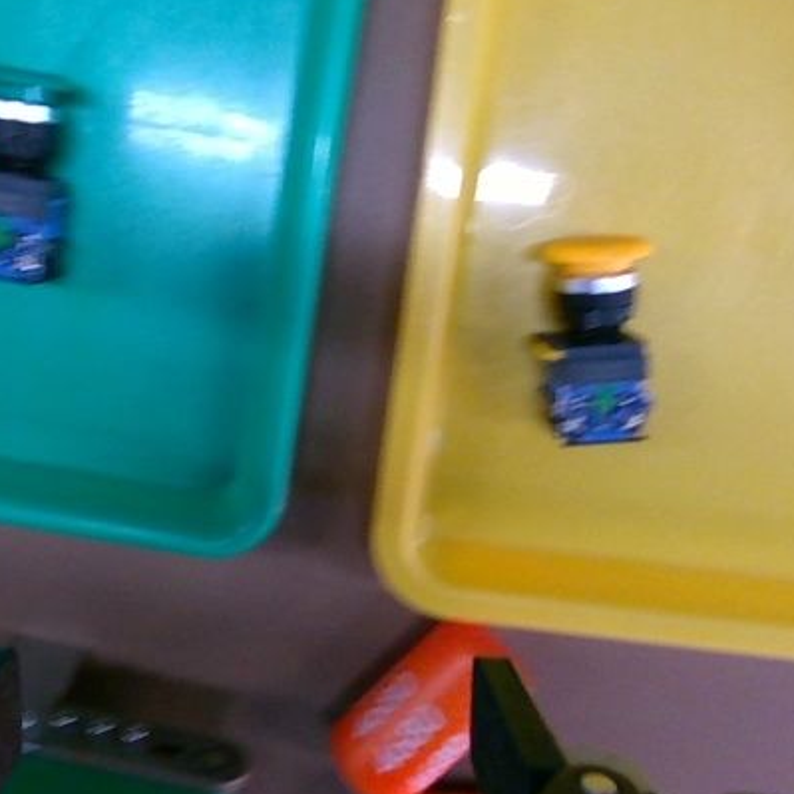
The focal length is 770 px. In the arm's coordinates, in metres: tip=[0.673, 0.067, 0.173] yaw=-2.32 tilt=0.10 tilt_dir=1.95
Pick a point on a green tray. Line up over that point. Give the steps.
Green tray: at (114, 400)
Where the gripper would land: (289, 464)
Error right in the image: about -0.076 m
Error up in the image: about 0.022 m
Image right, in the arm's axes = (cos(yaw), sin(yaw)) = (cos(-2.32), sin(-2.32)) = (-0.681, -0.732)
Image up, in the arm's axes = (-sin(yaw), cos(yaw)) = (0.732, -0.681)
Move = error right * image right + error up * image up = -0.076 * (-0.681, -0.732) + 0.022 * (0.732, -0.681) = (0.068, 0.041) m
Target = tip + move = (0.673, 0.067) + (0.068, 0.041) = (0.741, 0.108) m
Length of the move = sqrt(0.068^2 + 0.041^2) = 0.079 m
Lined up before moving (within 0.02 m)? 0.079 >= 0.02, so no
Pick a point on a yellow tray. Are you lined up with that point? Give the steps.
Yellow tray: at (707, 84)
Where the gripper would land: (289, 464)
Error right in the image: about 0.162 m
Error up in the image: about 0.146 m
Image right, in the arm's axes = (cos(yaw), sin(yaw)) = (cos(-2.32), sin(-2.32)) = (-0.681, -0.732)
Image up, in the arm's axes = (-sin(yaw), cos(yaw)) = (0.732, -0.681)
Move = error right * image right + error up * image up = 0.162 * (-0.681, -0.732) + 0.146 * (0.732, -0.681) = (-0.003, -0.218) m
Target = tip + move = (0.673, 0.067) + (-0.003, -0.218) = (0.670, -0.151) m
Length of the move = sqrt((-0.003)^2 + (-0.218)^2) = 0.218 m
Lined up (within 0.02 m)? 0.218 >= 0.02, so no
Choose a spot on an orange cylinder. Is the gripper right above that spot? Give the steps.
Orange cylinder: at (402, 739)
Where the gripper would land: (289, 464)
Error right in the image: about 0.047 m
Error up in the image: about -0.121 m
Image right, in the arm's axes = (cos(yaw), sin(yaw)) = (cos(-2.32), sin(-2.32)) = (-0.681, -0.732)
Image up, in the arm's axes = (-sin(yaw), cos(yaw)) = (0.732, -0.681)
Move = error right * image right + error up * image up = 0.047 * (-0.681, -0.732) + (-0.121) * (0.732, -0.681) = (-0.121, 0.048) m
Target = tip + move = (0.673, 0.067) + (-0.121, 0.048) = (0.552, 0.115) m
Length of the move = sqrt((-0.121)^2 + 0.048^2) = 0.130 m
Lined up (within 0.02 m)? 0.130 >= 0.02, so no
